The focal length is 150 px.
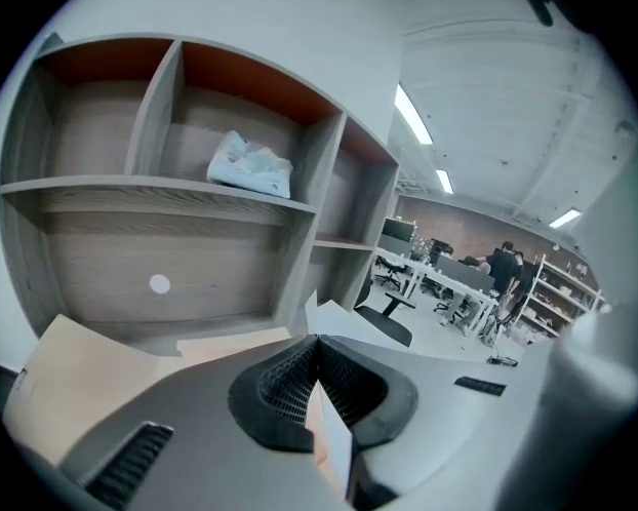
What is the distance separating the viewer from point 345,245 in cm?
38.5

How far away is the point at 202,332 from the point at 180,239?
0.236 meters

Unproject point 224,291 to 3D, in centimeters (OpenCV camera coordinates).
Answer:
(-25.2, 9.7, 36.7)

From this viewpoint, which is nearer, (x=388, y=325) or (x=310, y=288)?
(x=310, y=288)

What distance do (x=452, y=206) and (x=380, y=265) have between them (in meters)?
2.887

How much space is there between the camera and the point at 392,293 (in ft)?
3.682

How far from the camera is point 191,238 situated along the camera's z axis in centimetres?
28.0

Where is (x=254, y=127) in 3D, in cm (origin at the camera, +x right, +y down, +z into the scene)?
(-13.8, -28.0, 26.8)

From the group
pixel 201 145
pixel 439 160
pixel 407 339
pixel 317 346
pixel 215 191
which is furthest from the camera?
pixel 439 160

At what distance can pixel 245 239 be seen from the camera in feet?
1.181

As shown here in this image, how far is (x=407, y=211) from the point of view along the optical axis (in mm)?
4513

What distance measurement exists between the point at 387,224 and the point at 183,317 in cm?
280.7

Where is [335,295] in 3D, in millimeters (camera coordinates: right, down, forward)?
(66, 155, 592)

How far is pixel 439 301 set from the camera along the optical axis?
2950 millimetres

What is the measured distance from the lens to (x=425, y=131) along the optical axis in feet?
4.600

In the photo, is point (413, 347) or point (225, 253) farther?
point (413, 347)

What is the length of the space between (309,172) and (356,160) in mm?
248

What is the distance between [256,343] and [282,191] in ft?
0.949

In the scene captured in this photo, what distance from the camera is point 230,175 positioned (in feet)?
0.625

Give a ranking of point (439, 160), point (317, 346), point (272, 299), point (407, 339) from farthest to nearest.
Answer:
1. point (439, 160)
2. point (407, 339)
3. point (272, 299)
4. point (317, 346)

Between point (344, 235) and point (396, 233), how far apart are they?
222.2 cm

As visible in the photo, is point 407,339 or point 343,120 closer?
point 343,120

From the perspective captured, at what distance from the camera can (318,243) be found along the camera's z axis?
329 mm
